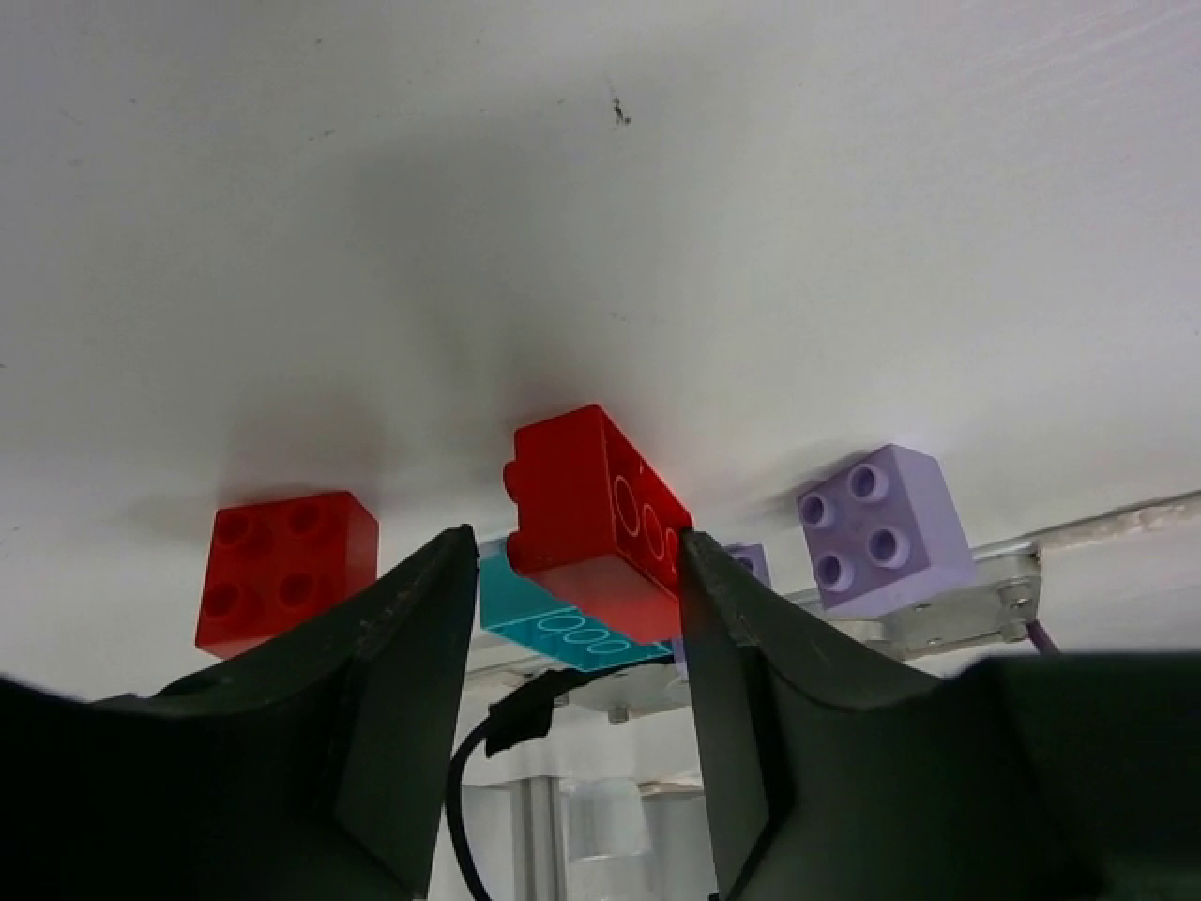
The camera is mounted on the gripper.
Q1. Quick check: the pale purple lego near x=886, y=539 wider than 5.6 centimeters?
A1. Nope.

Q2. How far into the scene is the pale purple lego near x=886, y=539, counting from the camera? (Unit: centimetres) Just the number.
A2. 16.9

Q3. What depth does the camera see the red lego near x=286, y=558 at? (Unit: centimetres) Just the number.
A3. 15.5

